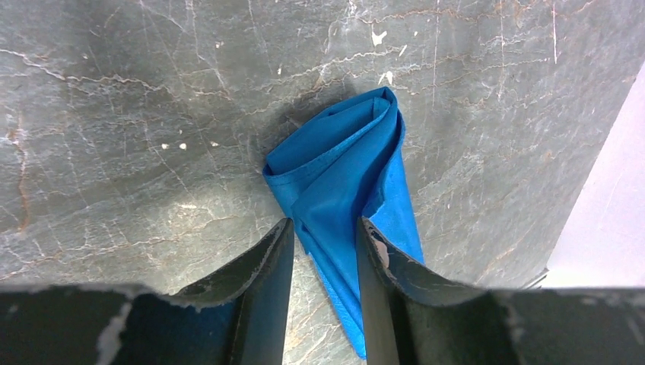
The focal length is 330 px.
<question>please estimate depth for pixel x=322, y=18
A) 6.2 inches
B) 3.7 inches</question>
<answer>A) 6.2 inches</answer>
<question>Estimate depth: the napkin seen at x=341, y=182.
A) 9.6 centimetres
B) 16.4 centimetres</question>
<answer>B) 16.4 centimetres</answer>
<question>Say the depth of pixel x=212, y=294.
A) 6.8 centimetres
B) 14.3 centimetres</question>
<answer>A) 6.8 centimetres</answer>
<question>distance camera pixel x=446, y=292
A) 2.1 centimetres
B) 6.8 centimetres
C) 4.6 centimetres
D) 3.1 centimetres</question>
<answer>B) 6.8 centimetres</answer>
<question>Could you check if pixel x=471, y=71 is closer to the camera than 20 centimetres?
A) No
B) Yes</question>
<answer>A) No</answer>
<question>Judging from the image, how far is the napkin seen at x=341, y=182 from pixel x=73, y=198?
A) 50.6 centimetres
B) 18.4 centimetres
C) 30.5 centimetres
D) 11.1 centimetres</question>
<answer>D) 11.1 centimetres</answer>
